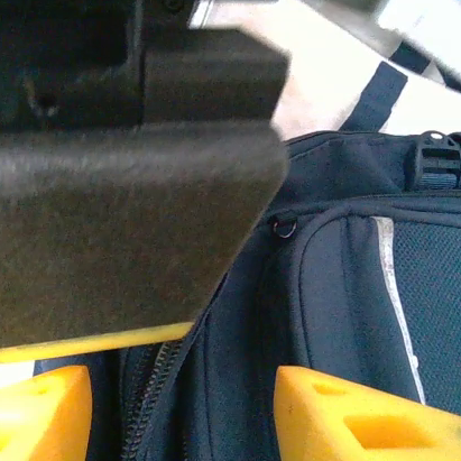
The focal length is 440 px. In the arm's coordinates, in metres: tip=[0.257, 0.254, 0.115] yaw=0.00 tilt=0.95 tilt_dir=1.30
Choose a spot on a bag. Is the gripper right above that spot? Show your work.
Bag: at (387, 272)
Spot straight below the gripper: (133, 403)
Offset right in the image ≈ 0.101 m
Offset up in the image ≈ 0.051 m
Image right, in the arm's axes = (cos(yaw), sin(yaw)) = (cos(0.00), sin(0.00)) = (1.000, 0.000)
Image up, in the arm's axes = (-sin(yaw), cos(yaw)) = (0.000, 1.000)
Move = offset right × image right + offset up × image up = 0.101 × (1.000, 0.000) + 0.051 × (0.000, 1.000) = (0.101, 0.051) m
New position = tip + move = (0.257, 0.254) + (0.101, 0.051) = (0.358, 0.305) m
Length of the move = √(0.101² + 0.051²) = 0.113 m
Lined up (within 0.02 m)? 0.113 ≥ 0.02, so no
